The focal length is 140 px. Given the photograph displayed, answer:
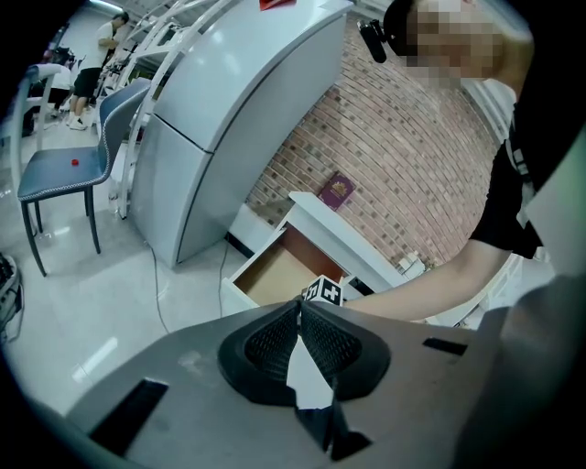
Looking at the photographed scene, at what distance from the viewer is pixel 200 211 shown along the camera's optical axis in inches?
22.24

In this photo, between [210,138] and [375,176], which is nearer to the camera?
[210,138]

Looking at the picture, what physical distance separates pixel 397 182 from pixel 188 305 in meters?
1.452

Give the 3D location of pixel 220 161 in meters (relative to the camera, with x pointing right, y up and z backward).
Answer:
(-0.294, 0.286, -0.465)

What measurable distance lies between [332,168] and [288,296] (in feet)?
2.637

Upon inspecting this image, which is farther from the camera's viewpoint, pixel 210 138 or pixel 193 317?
pixel 193 317

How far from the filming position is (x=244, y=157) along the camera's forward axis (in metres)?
0.576

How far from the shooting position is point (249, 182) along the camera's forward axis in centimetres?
82.1

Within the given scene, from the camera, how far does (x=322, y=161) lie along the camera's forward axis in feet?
2.757

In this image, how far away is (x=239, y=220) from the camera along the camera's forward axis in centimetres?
102.5

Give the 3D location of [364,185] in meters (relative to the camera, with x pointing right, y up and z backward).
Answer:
(0.460, 0.328, -0.835)

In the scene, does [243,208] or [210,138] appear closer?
[210,138]

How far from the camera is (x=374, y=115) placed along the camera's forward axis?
0.674 m

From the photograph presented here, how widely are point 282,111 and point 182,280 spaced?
1.014 metres

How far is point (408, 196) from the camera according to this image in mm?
792

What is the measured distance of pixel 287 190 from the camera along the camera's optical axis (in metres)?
0.942

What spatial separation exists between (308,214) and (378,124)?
2.900ft

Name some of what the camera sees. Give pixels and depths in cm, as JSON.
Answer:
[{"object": "red booklet", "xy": [336, 190], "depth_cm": 84.0}]
